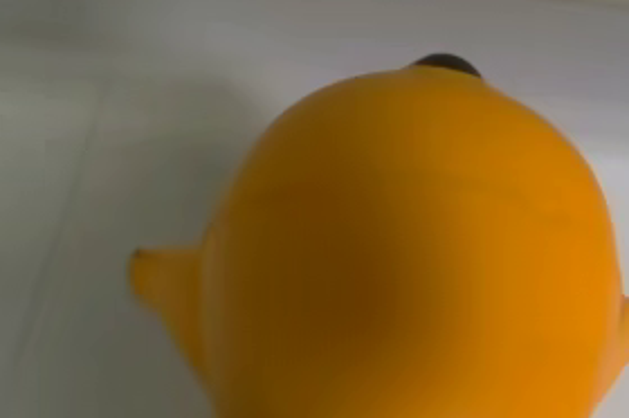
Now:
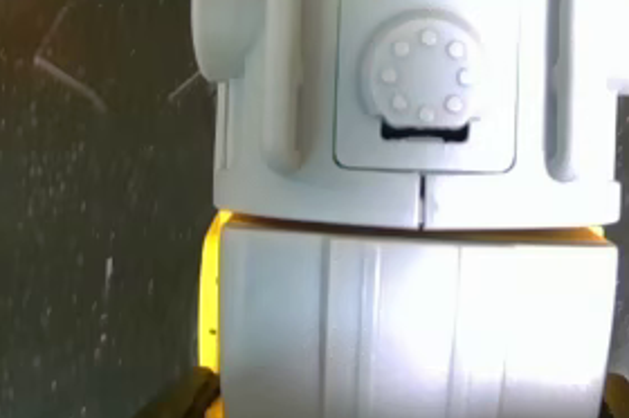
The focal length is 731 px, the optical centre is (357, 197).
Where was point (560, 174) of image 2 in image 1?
out of view
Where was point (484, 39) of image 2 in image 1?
out of view
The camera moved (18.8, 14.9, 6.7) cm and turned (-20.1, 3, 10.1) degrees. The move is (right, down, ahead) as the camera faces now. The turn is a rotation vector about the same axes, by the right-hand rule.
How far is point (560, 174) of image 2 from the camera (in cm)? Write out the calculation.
Match in image 1: out of view, so can't triangulate
Estimated depth ≈ 7.6 cm
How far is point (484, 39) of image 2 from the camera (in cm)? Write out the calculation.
Match in image 1: out of view, so can't triangulate
Estimated depth ≈ 7.5 cm
